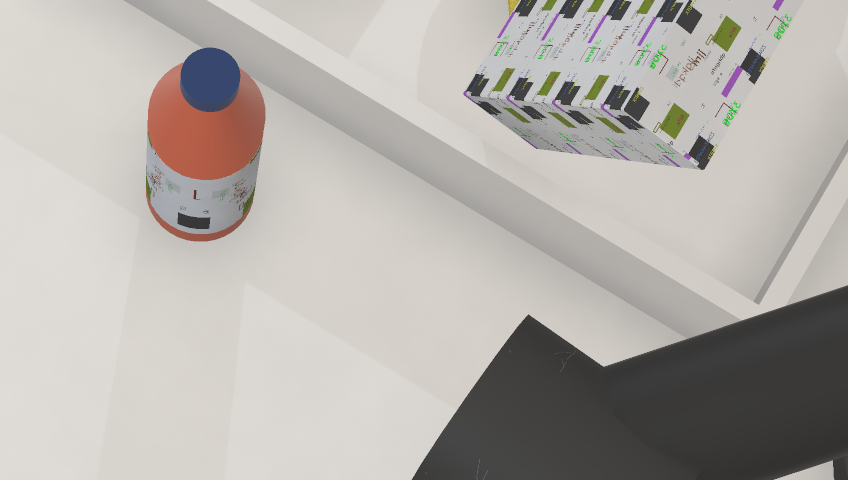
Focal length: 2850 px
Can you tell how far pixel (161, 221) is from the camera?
Somewhere near 5.2 ft.
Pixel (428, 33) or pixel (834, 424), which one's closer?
Pixel (834, 424), I think.
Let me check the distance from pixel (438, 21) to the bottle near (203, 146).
It's about 0.8 ft.
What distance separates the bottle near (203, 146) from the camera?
I'd say 4.8 ft.
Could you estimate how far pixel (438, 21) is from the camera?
5.4 ft from the camera.
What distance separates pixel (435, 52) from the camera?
Depth: 5.4 ft.
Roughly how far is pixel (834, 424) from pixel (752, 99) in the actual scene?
Just about 1.5 ft.
